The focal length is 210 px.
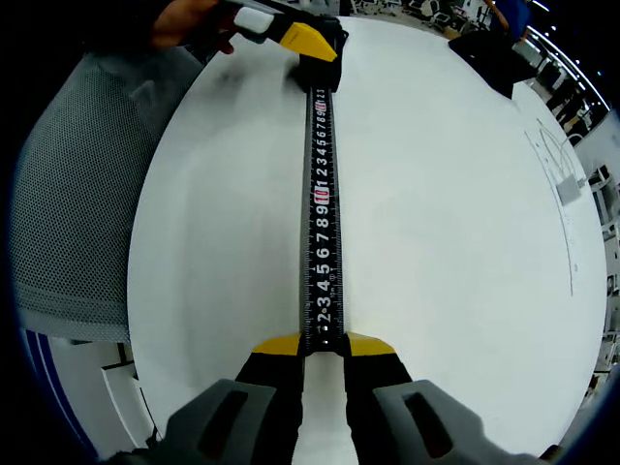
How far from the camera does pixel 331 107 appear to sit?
0.540 ft

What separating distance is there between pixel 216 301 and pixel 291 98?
208 mm

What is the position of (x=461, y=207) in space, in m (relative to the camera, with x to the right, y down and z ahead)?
(0.126, -0.026, 0.147)

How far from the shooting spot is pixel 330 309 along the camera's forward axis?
0.374ft

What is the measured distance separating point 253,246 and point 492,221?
0.214m

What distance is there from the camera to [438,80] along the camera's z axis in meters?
0.203

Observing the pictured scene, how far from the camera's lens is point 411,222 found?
0.144m

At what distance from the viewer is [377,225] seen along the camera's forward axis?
0.144 metres

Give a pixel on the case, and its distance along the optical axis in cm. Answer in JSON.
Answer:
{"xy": [318, 73], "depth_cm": 15.7}

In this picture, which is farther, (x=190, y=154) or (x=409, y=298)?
(x=190, y=154)

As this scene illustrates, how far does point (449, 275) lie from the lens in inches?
5.23

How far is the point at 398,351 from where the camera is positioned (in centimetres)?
12.1

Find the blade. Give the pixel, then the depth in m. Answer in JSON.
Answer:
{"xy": [321, 224], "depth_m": 0.128}

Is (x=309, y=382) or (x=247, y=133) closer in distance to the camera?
(x=309, y=382)

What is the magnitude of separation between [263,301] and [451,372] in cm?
16.0

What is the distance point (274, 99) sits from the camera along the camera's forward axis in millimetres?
183

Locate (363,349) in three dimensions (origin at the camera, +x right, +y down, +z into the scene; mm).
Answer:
(21, 52, 84)

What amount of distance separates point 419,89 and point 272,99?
187mm

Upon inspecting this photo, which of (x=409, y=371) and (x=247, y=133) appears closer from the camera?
(x=409, y=371)
